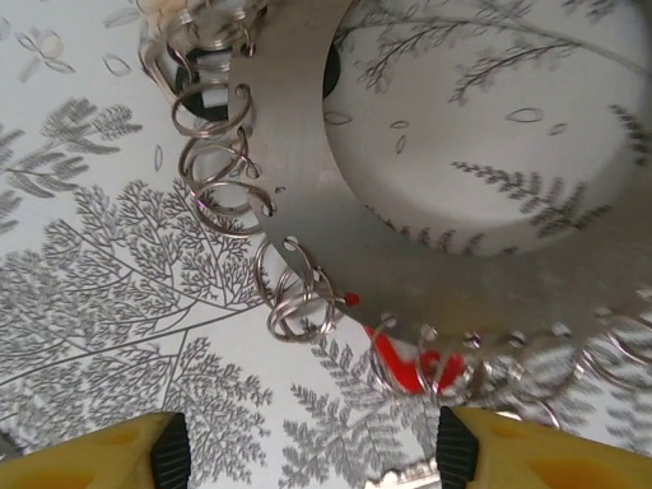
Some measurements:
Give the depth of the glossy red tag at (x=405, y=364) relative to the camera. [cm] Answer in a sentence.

From the viewpoint of this photo, the glossy red tag at (x=405, y=364) is 14.5 centimeters away.

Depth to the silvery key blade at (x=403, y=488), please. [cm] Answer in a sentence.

In camera coordinates, the silvery key blade at (x=403, y=488) has a depth of 15.1 centimeters.

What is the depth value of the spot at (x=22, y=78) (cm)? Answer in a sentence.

The range from the camera to the spot at (x=22, y=78) is 15.6 centimeters.

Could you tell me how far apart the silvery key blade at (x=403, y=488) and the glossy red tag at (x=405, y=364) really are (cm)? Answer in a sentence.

The direct distance between the silvery key blade at (x=403, y=488) and the glossy red tag at (x=405, y=364) works out to 3.9 centimeters.

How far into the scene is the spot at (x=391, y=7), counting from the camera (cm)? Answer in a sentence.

In camera coordinates, the spot at (x=391, y=7) has a depth of 14.0 centimeters.

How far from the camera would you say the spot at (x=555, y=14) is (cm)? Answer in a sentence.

The photo places the spot at (x=555, y=14) at a depth of 13.5 centimeters.

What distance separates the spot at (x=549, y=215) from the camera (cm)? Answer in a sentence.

Along the camera's viewing axis, the spot at (x=549, y=215) is 13.9 centimeters out.

